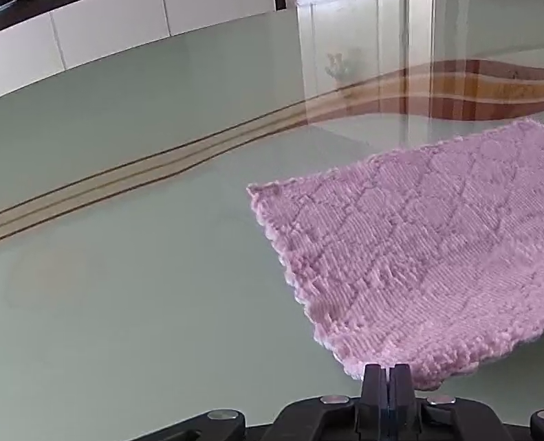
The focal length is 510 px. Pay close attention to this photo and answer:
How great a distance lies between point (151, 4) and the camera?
157.3 cm

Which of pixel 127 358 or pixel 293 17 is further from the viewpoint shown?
pixel 293 17

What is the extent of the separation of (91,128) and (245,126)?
6.52 inches

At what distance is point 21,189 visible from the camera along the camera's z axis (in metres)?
0.416

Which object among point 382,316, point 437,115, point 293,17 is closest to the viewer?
point 382,316

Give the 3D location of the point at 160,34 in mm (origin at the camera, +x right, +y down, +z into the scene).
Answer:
(-397, -621, 1643)

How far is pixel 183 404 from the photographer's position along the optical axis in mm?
229

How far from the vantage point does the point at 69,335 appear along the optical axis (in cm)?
27.6

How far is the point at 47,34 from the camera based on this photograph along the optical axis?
151.5cm

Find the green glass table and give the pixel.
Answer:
(74, 276)

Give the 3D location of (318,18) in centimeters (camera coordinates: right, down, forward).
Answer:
(5.0, -26.2, 63.5)

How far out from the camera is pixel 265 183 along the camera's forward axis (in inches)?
13.91

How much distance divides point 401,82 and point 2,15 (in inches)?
64.29

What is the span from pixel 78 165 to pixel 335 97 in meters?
0.232

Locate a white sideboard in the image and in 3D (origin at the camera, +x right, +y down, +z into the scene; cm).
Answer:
(60, 36), at (-72.5, -60.4, 153.6)

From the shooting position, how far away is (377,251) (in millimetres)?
276

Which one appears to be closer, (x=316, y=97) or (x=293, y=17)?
(x=316, y=97)

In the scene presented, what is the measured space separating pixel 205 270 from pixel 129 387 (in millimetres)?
83

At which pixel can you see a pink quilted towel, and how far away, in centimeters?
(473,249), 26.2 centimeters

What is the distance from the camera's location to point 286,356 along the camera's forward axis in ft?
0.791
